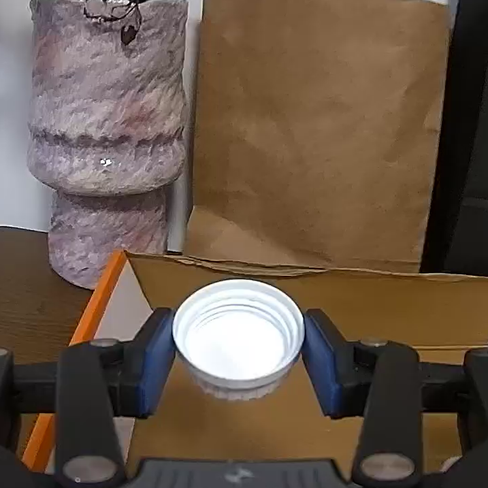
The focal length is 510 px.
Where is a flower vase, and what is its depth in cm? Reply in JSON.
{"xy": [109, 105], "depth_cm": 34.6}
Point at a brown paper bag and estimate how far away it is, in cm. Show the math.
Location: (320, 86)
Edge pixels: (198, 66), (443, 88)
Apparent span = √((443 - 198)² + (88 - 66)²) = 246 px
True span ≈ 20.4 cm
Distance = focal length · true span / apparent span = 510 · 20.4 / 246 = 42.3 cm
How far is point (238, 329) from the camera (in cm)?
14.1
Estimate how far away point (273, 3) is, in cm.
38.4
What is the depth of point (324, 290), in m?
0.359
